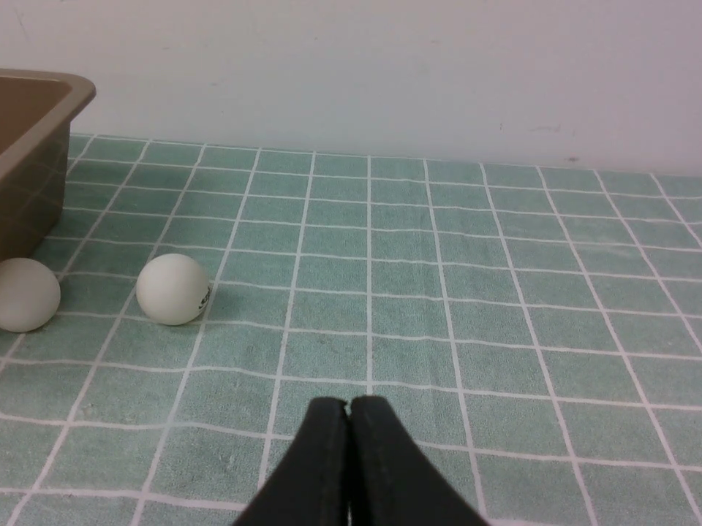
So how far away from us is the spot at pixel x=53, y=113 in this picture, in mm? 391 mm
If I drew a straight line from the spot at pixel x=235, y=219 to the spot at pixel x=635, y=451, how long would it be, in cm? 29.8 cm
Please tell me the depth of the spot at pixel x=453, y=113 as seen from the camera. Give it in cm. 57.0 cm
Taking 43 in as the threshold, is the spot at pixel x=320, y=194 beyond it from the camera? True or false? false
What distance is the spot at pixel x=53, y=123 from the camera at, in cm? 37.9 cm
